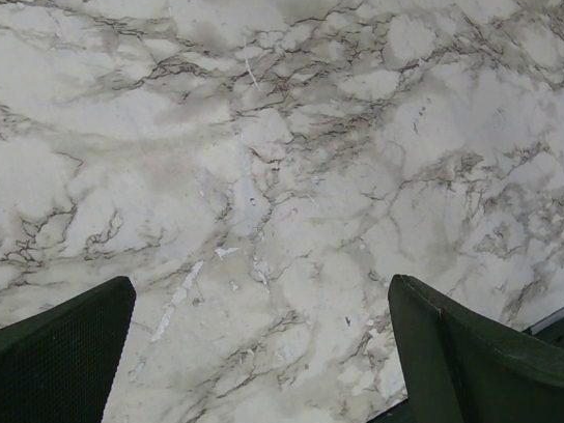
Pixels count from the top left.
**In this picture, how far from the camera is the point at (349, 92)?**
approximately 392 millimeters

**I'm trying to figure out how much farther back the point at (288, 361) is than the point at (138, 15). Any idea?**
approximately 49 millimeters

**How far apart, point to point, are the point at (288, 361) and the point at (138, 15)?**
approximately 268 millimeters

**the depth at the point at (107, 179)?**
approximately 280 millimeters

